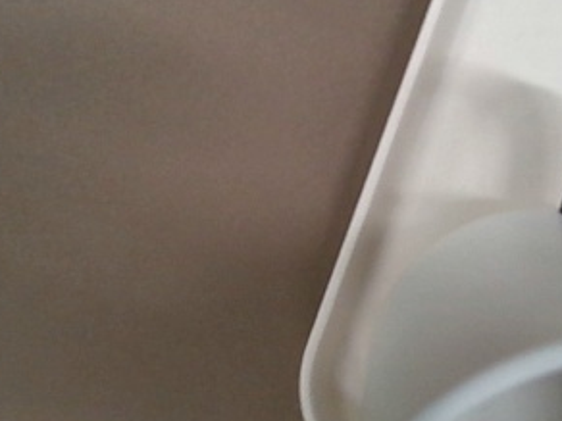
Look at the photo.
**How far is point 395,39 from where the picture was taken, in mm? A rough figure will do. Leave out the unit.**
189

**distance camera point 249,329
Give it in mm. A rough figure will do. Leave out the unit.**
208

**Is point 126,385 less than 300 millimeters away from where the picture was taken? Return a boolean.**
true

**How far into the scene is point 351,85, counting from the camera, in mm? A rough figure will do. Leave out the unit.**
193

